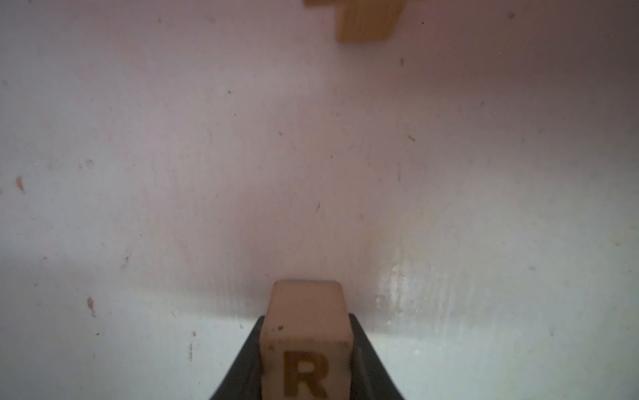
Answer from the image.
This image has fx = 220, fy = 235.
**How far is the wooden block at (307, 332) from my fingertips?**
About 25 millimetres straight-line.

